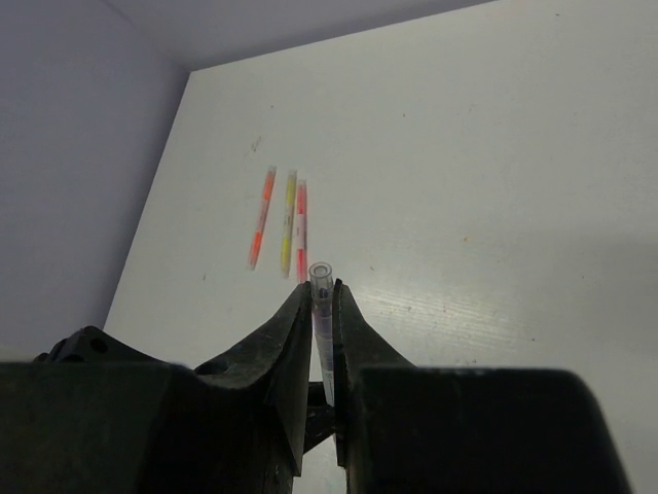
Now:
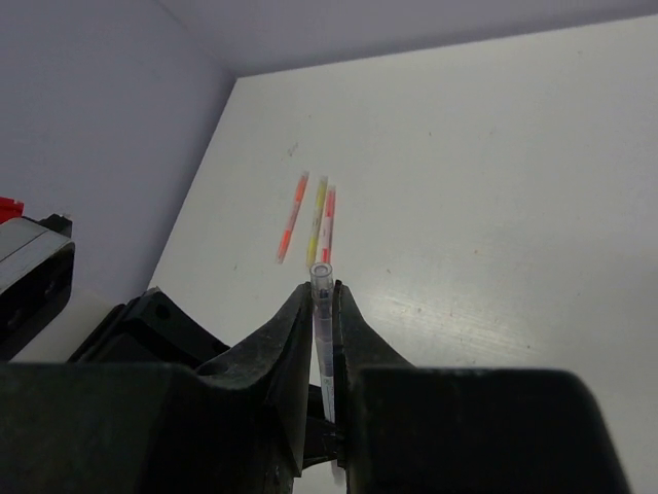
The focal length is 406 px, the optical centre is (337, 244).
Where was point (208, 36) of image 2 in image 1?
[154, 27]
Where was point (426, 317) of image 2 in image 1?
[417, 315]
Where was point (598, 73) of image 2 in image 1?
[580, 36]
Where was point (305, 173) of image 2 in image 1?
[272, 168]
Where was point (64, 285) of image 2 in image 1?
moved
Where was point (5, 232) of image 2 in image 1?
out of view
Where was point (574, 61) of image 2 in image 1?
[552, 25]
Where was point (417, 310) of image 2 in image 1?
[407, 308]
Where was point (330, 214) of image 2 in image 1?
[303, 211]
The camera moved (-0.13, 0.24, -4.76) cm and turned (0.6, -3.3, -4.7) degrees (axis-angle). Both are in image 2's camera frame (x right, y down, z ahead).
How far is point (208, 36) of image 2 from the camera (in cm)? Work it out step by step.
Same point in image 1: (154, 27)
Lens distortion: small
Without the rotation = (154, 27) rotated by (-0.6, 3.3, 4.7) degrees = (200, 24)
Disparity in y = 24 - 36 = -12 px
Pixels from centre = 24 - 244 = -220 px
Depth = (focal length · move down - pixels from centre · move ahead) / disparity = (406 · 0.24 - (-220) · (-4.76)) / (-12) = (97.44 - 1047.2) / (-12) = -949.76 / (-12) = 79.1 cm
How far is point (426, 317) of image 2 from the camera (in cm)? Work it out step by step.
Same point in image 1: (417, 315)
Lens distortion: small
Without the rotation = (417, 315) rotated by (-0.6, 3.3, 4.7) degrees = (435, 328)
Disparity in y = 328 - 317 = 11 px
Pixels from centre = 328 - 244 = 84 px
Depth = (focal length · move down - pixels from centre · move ahead) / disparity = (406 · 0.24 - 84 · (-4.76)) / 11 = (97.44 - (-399.84)) / 11 = 497.28 / 11 = 45.2 cm
